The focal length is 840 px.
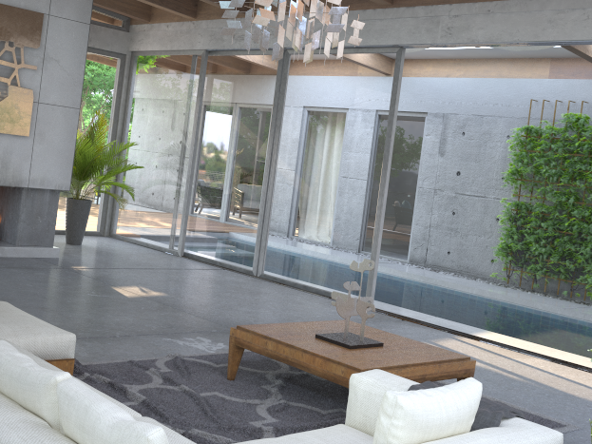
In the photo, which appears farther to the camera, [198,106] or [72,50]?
[198,106]

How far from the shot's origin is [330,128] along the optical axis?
9357mm

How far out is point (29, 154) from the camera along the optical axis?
364 inches

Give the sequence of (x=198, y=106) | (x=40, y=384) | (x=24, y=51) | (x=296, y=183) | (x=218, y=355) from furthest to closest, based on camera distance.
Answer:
(x=198, y=106) → (x=296, y=183) → (x=24, y=51) → (x=218, y=355) → (x=40, y=384)

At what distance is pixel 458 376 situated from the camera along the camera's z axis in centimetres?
510

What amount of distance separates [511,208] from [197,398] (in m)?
8.21

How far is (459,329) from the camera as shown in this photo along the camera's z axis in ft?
27.0

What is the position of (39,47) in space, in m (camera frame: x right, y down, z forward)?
(-2.79, -1.90, 9.11)

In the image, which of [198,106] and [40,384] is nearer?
[40,384]

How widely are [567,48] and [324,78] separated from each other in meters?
3.18

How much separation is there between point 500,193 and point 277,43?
886 cm

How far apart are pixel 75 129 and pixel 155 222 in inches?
93.1

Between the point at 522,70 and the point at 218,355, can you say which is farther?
the point at 522,70

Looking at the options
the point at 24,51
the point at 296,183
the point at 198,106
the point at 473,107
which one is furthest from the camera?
the point at 473,107

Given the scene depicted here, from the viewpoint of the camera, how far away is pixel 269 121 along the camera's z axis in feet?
33.2

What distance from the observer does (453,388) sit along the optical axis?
3.07 m

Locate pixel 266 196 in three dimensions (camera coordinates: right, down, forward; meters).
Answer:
(-0.35, -0.31, 10.10)

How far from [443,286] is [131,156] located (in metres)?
4.83

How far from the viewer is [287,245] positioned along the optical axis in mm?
9785

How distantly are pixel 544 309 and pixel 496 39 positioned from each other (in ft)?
14.6

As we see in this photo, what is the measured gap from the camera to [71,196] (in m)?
12.0

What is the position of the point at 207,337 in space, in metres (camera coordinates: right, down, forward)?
(-0.67, 0.87, 6.49)

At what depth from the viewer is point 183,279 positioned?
9.18 meters
